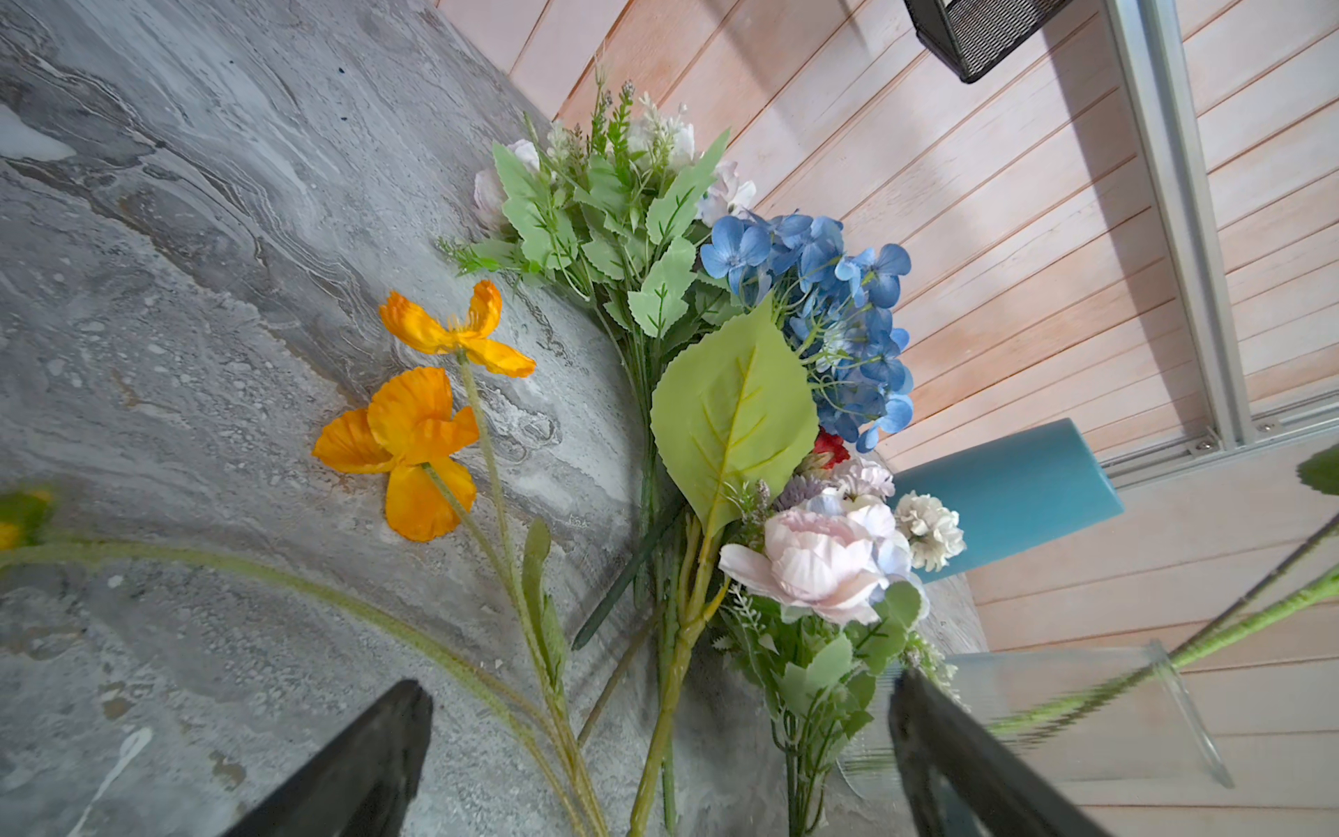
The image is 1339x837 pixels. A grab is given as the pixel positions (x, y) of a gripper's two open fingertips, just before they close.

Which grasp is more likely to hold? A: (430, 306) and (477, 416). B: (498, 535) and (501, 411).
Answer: A

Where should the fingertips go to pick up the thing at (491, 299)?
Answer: [[446, 403], [455, 303]]

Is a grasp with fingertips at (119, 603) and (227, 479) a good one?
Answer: No

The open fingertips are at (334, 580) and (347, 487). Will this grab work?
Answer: No

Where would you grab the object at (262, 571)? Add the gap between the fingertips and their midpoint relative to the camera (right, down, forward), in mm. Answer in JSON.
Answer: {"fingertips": [[278, 640], [348, 551]], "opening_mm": 34, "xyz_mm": [-122, 54, 169]}

